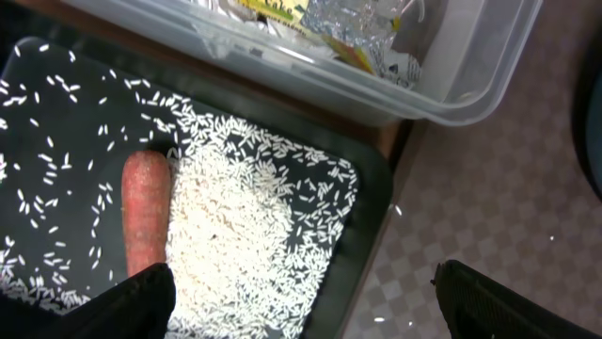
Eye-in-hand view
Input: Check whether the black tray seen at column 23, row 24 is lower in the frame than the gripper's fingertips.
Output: no
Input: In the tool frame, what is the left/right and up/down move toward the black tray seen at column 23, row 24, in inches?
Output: 7.1 in to the left and 2.8 in up
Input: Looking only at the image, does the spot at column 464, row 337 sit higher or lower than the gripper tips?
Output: lower
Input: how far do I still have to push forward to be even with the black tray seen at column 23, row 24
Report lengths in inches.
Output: around 5.8 in
